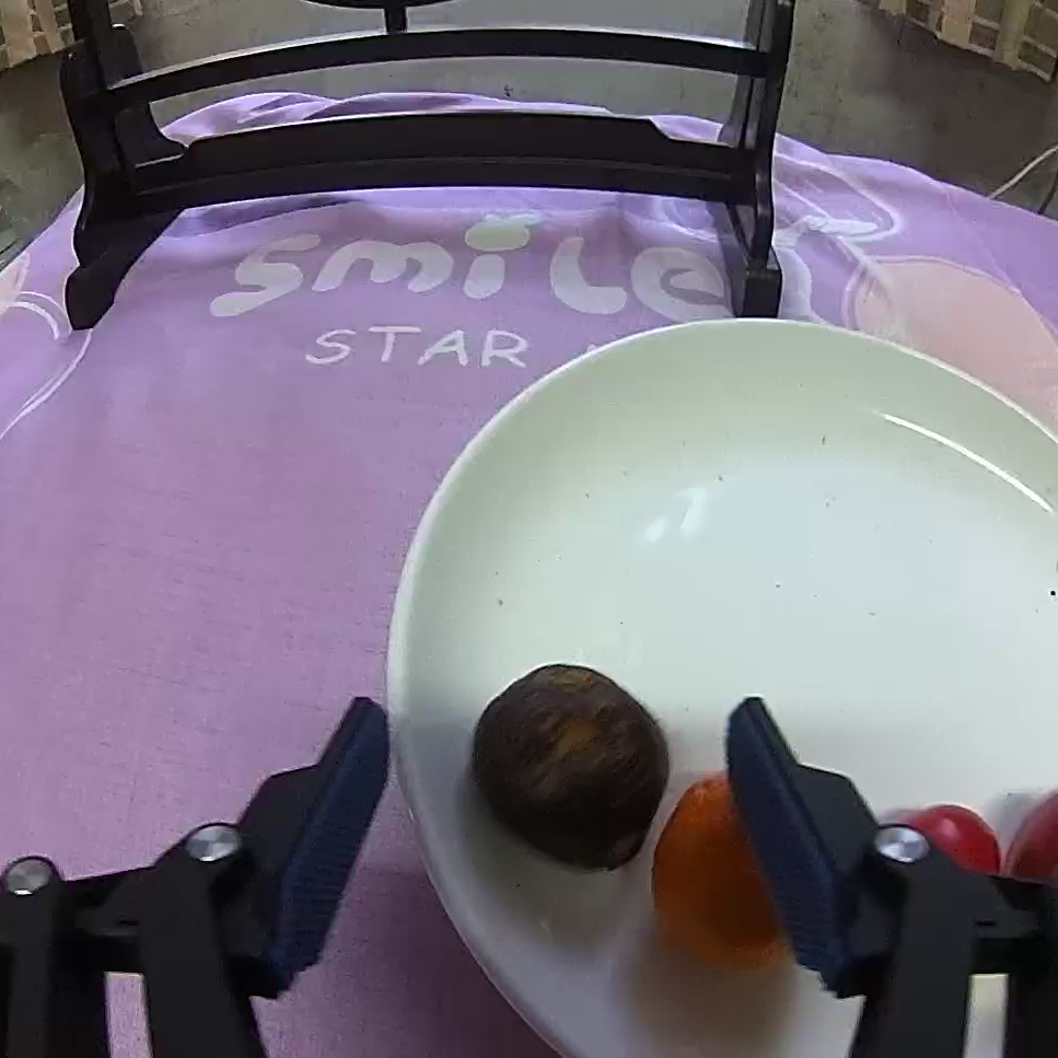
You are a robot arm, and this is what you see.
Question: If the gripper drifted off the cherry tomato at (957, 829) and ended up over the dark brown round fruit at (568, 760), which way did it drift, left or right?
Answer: left

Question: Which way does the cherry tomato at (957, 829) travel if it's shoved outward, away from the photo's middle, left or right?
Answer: right

